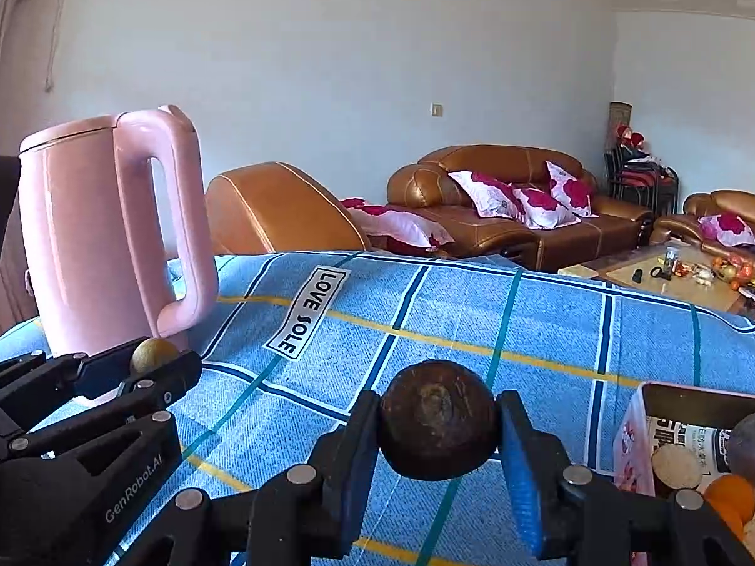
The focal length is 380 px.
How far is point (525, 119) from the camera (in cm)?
298.8
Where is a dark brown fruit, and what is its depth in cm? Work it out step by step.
Position in the image: (439, 428)
Opposite edges: (438, 480), (442, 359)
Size in the image = √((442 − 438)² + (480 − 359)²) = 121 px
Physical size ≈ 3.6 cm
Depth = focal length × physical size / size in the image = 380 × 3.6 / 121 = 11.3 cm
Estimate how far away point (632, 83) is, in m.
3.47
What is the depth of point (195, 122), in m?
1.61
